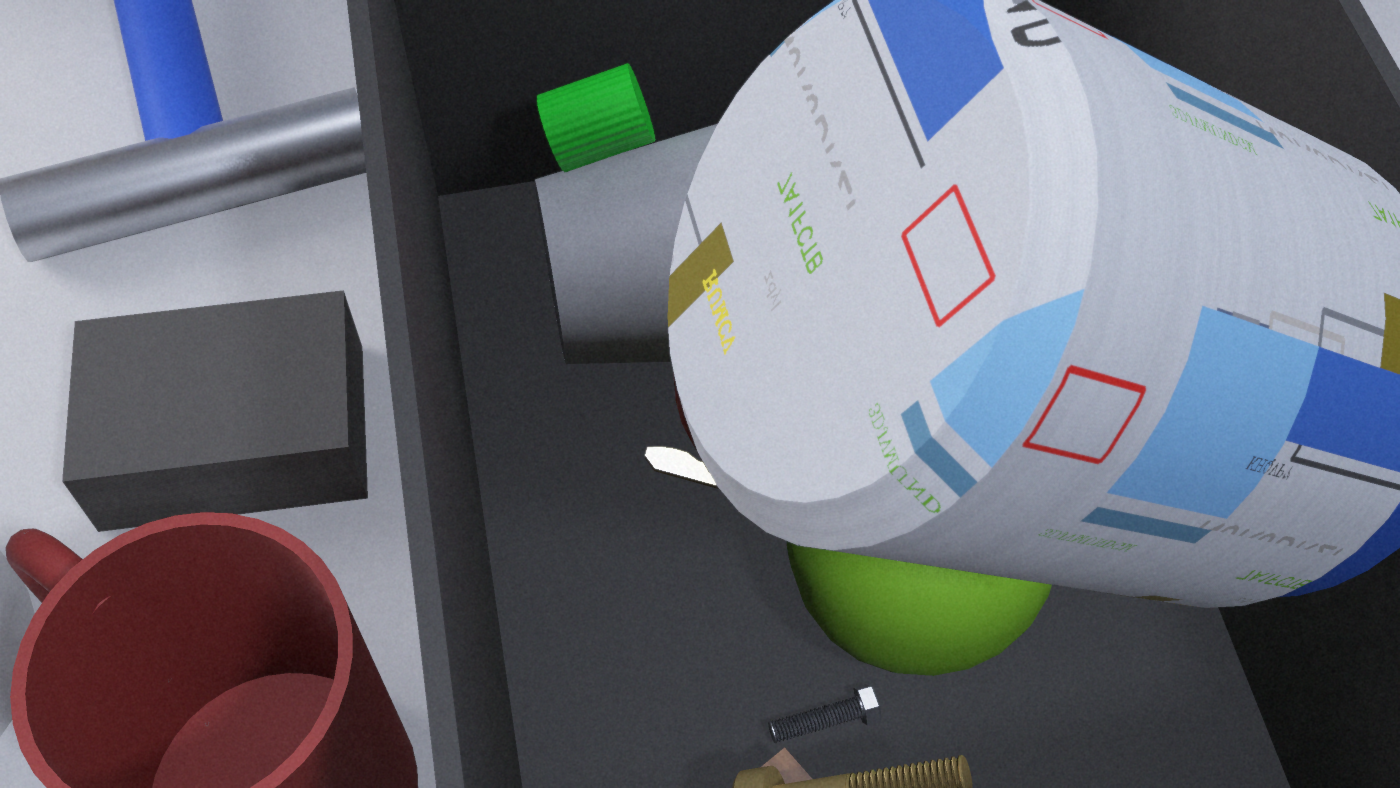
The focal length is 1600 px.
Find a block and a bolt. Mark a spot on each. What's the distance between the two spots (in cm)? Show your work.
Block: at (216, 410), depth ≈ 43.6 cm
Bolt: at (829, 715), depth ≈ 41.0 cm
Difference in the image plane ≈ 18.2 cm
Depth difference = 43.6 - 41.0 = 2.6 cm
Straight-line distance = √(difference in the image plane² + depth difference²) = √(18.2² + 2.6²) = 18.4 cm
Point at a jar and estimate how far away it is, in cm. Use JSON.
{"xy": [1039, 312], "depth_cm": 20.0}
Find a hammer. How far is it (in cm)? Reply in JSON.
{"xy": [180, 148], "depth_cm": 48.9}
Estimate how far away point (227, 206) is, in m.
0.499
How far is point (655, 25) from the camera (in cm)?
46.4
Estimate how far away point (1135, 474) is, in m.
0.220
